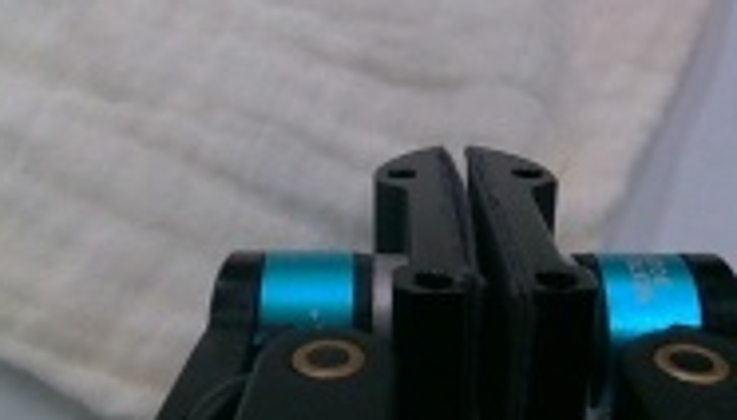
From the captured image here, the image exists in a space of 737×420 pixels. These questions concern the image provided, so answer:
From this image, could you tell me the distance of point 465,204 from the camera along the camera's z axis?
0.095m

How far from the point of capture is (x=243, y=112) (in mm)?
126

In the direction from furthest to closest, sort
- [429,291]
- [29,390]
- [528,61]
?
[528,61], [29,390], [429,291]

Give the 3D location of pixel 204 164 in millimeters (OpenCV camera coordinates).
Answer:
(-23, -7, 122)

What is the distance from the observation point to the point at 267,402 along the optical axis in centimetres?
6.7

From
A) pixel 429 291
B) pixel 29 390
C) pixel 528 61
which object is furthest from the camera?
pixel 528 61

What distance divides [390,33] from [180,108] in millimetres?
35

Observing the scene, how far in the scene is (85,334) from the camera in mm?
110

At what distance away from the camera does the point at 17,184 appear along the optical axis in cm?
11.8

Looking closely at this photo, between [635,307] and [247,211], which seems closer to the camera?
[635,307]

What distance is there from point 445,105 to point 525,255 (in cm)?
5.4

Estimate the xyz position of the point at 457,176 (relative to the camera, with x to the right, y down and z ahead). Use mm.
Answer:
(10, -4, 100)

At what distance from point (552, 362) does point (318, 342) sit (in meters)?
0.021

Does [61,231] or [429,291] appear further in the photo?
[61,231]

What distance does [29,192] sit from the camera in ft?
0.387

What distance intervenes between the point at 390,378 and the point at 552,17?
0.086m

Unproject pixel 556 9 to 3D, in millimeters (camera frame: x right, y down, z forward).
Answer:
(31, -33, 139)

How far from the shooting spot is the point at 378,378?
70 mm

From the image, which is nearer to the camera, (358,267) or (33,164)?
(358,267)

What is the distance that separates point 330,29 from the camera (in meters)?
0.133

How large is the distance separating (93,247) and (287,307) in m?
0.044

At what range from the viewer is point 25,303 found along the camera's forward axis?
11.1 centimetres
